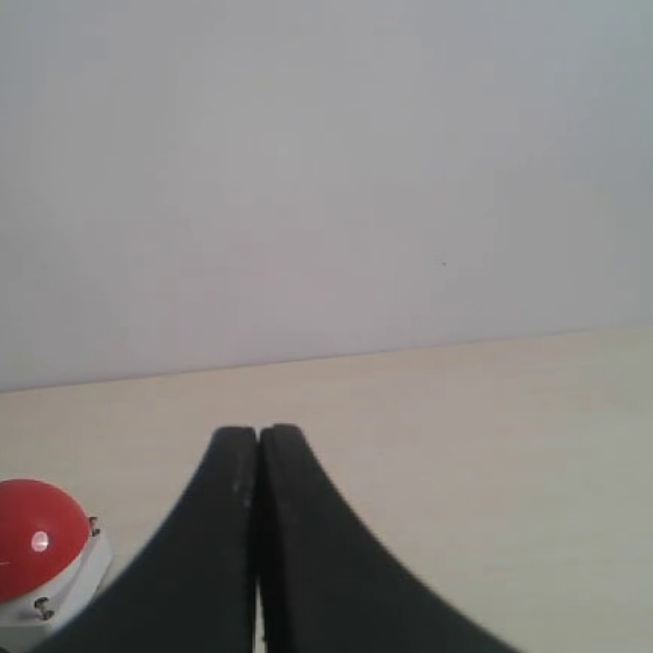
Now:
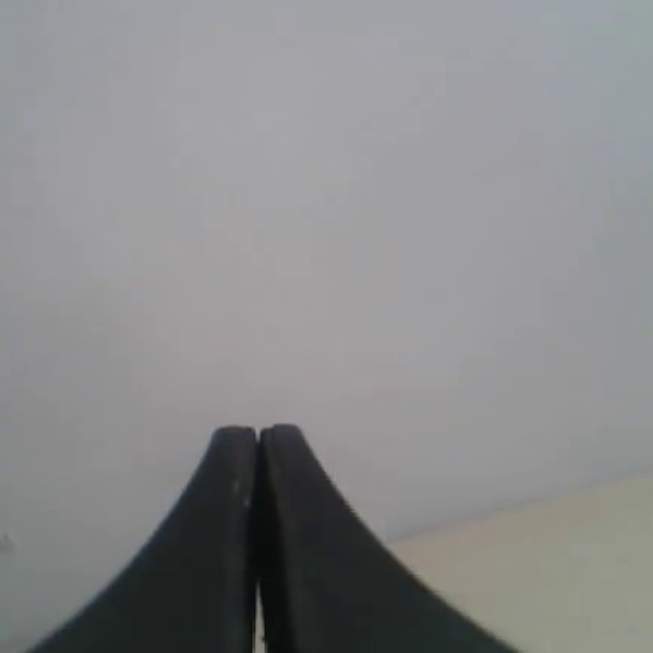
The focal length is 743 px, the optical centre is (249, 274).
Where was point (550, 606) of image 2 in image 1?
[350, 406]
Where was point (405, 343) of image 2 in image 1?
[293, 150]
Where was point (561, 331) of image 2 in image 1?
[437, 179]
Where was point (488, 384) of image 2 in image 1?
[357, 212]
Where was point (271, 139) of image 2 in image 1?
out of view
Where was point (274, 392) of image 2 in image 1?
[154, 162]
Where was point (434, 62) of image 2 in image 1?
out of view
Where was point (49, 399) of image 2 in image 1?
out of view
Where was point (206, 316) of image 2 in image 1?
[106, 61]
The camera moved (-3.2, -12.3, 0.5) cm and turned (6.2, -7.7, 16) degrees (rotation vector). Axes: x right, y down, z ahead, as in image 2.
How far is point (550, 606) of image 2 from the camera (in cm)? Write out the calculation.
Match in image 1: (350, 406)
Lens distortion: small
With the camera's turn undone = (350, 406) rotated by (-6.2, 7.7, -16) degrees = (503, 446)
Shift in y = 446 - 606 = -160 px
Pixels from centre = 446 - 274 = 172 px
Depth = (focal length * move down - pixels from centre * move ahead) / shift = (743 * (-12.3) - 172 * 0.5) / (-160) = (-9138.9 - 86) / (-160) = -9224.9 / (-160) = 57.7 cm
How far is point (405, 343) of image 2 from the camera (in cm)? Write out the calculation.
Match in image 1: (293, 150)
Lens distortion: small
With the camera's turn undone = (293, 150) rotated by (-6.2, 7.7, -16) degrees = (367, 208)
Shift in y = 208 - 343 = -135 px
Pixels from centre = 208 - 274 = -66 px
Depth = (focal length * move down - pixels from centre * move ahead) / shift = (743 * (-12.3) - (-66) * 0.5) / (-135) = (-9138.9 - (-33)) / (-135) = -9105.9 / (-135) = 67.5 cm
